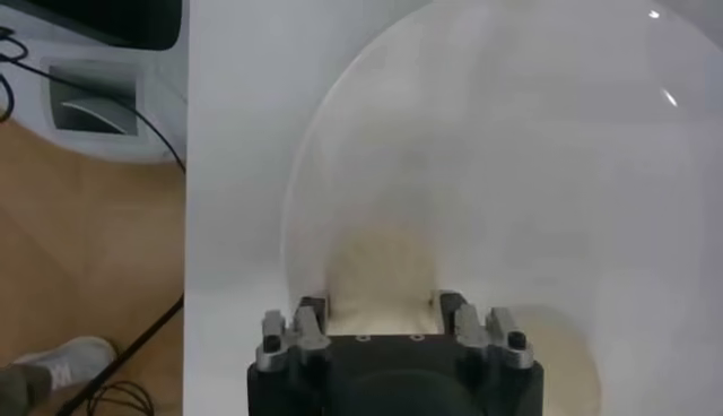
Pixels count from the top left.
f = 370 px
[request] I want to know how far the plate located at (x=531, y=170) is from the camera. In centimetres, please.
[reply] 24.0 centimetres
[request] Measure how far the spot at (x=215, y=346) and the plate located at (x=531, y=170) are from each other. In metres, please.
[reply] 0.239 metres
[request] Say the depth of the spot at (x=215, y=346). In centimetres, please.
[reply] 24.9 centimetres
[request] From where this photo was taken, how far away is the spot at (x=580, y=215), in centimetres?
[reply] 24.4 centimetres
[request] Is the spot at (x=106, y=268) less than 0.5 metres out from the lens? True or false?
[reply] False
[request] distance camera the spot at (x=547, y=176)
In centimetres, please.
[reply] 24.1 centimetres
